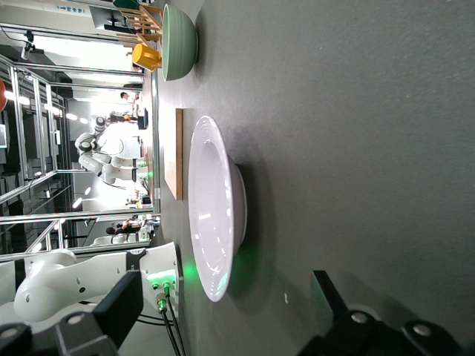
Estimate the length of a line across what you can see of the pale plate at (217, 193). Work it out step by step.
Real span ≈ 18.1 cm
Edge pixels: (212, 119), (222, 297)
Apparent span = √((222 - 212)² + (297 - 119)²) = 178 px
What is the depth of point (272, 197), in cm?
25.5
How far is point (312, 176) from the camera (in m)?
0.20
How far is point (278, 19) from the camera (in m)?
0.24
